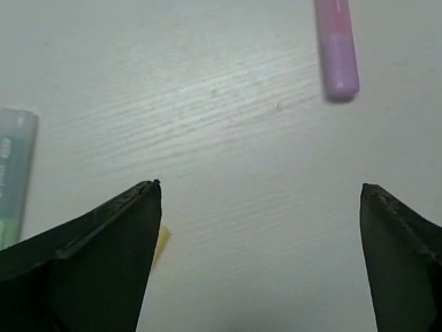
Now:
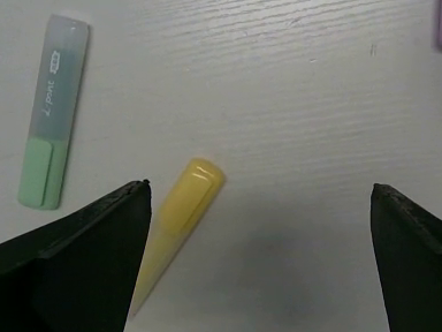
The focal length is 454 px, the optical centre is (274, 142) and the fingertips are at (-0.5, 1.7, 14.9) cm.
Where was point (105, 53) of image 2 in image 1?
[50, 138]
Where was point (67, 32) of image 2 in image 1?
[16, 122]
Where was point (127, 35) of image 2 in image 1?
[70, 120]
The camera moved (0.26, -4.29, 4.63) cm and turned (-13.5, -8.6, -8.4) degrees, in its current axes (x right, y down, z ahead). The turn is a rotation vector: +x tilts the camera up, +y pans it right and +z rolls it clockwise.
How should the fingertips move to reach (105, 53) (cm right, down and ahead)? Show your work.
Match in image 1: (50, 138)
Lens distortion: small
With the camera's turn undone = (50, 138) rotated by (13.5, 8.6, 8.4) degrees = (134, 5)
Parallax in y = 5 - 53 = -48 px
Pixels from centre = 5 - 142 = -137 px
Depth = (focal length * move down - pixels from centre * move ahead) / parallax = (454 * (-4.29) - (-137) * 4.63) / (-48) = (-1947.66 - (-634.31)) / (-48) = -1313.35 / (-48) = 27.4 cm
Right of the camera = (x - centre x) * depth / focal length = (105 - 274) * 27.4 / 454 = -10.2 cm
Down from the camera = (y - centre y) * depth / focal length = (53 - 142) * 27.4 / 454 = -5.4 cm
From the fingertips = (right, down, depth) - fingertips = (-10.2, -5.4, 27.4) - (-0.5, 1.7, 14.9) = (-9.7, -7.1, 12.5) cm
If I closed now, would that point be between the fingertips? no
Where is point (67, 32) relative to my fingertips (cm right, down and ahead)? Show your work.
Match in image 1: (16, 122)
Lens distortion: small
With the camera's turn undone = (16, 122) rotated by (13.5, 8.6, 8.4) degrees = (103, -15)
Parallax in y = -15 - 32 = -47 px
Pixels from centre = -15 - 142 = -157 px
Depth = (focal length * move down - pixels from centre * move ahead) / parallax = (454 * (-4.29) - (-157) * 4.63) / (-47) = (-1947.66 - (-726.91)) / (-47) = -1220.75 / (-47) = 26.0 cm
Right of the camera: about -12.0 cm
Down from the camera: about -6.4 cm
From the fingertips = (right, down, depth) - fingertips = (-12.0, -6.4, 26.0) - (-0.5, 1.7, 14.9) = (-11.5, -8.1, 11.1) cm
If I closed now, would that point be between the fingertips? no
